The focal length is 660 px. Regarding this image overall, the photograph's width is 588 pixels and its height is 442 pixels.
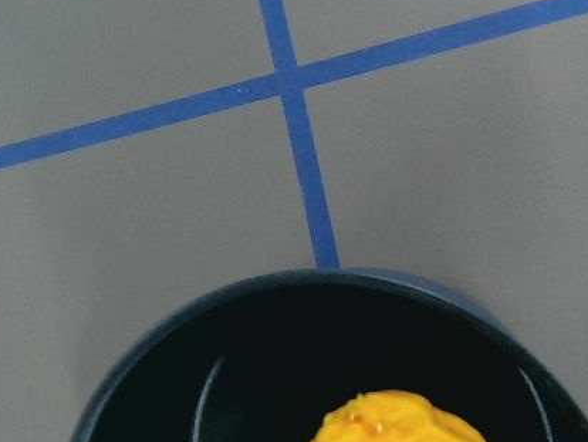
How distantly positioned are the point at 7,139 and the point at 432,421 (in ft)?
0.785

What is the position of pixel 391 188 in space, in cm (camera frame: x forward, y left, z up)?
(27.4, -4.1, 1.4)

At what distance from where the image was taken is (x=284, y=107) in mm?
285

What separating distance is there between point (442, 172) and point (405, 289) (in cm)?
9.5

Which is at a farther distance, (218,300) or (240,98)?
(240,98)

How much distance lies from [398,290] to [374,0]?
0.143 m

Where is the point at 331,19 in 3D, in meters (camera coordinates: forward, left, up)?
(0.279, -0.016, 0.087)

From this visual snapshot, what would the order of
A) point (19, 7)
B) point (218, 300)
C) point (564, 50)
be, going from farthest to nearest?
point (19, 7) → point (564, 50) → point (218, 300)

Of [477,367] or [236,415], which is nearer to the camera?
[477,367]

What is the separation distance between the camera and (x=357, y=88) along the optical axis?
0.277 meters

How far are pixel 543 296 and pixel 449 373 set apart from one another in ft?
0.161

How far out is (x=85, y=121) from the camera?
1.015ft

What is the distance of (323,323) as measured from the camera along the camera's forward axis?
27.5 centimetres

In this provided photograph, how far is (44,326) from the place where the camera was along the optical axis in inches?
12.47

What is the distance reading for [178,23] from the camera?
0.297 meters

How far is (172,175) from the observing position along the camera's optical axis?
0.981ft

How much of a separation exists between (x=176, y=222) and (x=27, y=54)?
4.28 inches

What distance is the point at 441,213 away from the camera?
26.9cm

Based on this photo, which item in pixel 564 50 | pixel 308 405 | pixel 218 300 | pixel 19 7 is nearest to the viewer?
pixel 218 300

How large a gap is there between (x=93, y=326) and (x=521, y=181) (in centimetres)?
20.2

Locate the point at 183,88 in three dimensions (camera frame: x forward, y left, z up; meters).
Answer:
(0.297, 0.049, 0.059)

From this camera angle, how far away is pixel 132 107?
303 mm

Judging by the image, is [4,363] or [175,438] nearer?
[175,438]
